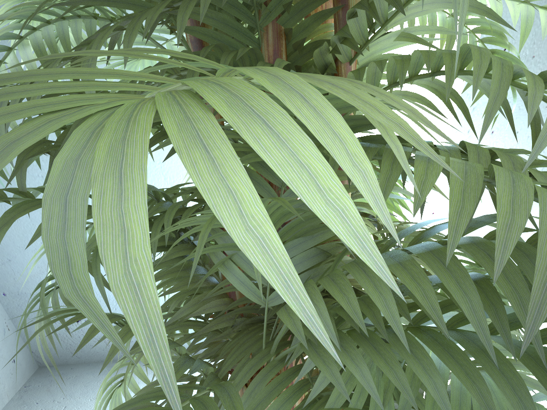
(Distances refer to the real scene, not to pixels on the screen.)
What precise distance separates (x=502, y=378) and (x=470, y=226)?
0.10 metres

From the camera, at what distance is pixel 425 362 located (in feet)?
0.98

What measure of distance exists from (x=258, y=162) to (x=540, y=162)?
0.81ft

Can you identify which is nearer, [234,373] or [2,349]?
[234,373]

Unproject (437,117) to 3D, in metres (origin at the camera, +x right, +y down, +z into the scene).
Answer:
(0.07, -0.04, 0.21)

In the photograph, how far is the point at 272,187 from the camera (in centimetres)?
53

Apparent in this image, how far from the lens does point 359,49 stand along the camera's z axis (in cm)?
42

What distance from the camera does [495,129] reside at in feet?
5.58

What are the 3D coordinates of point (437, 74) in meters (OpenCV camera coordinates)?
(0.15, -0.12, 0.42)

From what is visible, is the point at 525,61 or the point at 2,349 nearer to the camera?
the point at 525,61

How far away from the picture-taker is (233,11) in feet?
1.62

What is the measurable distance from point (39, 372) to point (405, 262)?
8.22 ft

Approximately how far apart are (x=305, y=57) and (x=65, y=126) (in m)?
0.28

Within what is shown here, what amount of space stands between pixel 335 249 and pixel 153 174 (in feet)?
4.34

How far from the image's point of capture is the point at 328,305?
0.45 metres

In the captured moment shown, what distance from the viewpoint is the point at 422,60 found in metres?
0.41

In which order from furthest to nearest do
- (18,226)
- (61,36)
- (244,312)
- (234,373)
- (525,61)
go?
(18,226) → (525,61) → (61,36) → (244,312) → (234,373)

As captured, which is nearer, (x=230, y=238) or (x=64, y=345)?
(x=230, y=238)

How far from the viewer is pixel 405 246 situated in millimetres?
668

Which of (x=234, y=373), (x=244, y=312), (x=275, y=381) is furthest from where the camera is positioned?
(x=244, y=312)

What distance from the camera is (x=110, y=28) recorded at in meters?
0.37

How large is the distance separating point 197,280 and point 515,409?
35 cm

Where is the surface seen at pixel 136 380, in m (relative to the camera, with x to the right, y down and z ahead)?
(-0.63, 0.81, 2.19)
